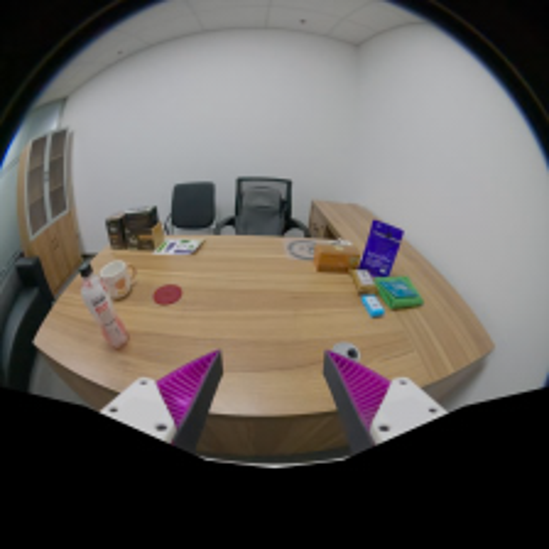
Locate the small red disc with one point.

(170, 295)

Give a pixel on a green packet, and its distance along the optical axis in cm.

(400, 295), 58.3 cm

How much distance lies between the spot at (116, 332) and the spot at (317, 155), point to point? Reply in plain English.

About 192.5 cm apart.

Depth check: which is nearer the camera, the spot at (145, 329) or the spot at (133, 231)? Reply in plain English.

The spot at (145, 329) is closer.

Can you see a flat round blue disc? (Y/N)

N

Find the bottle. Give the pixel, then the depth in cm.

(101, 305), 31.4 cm

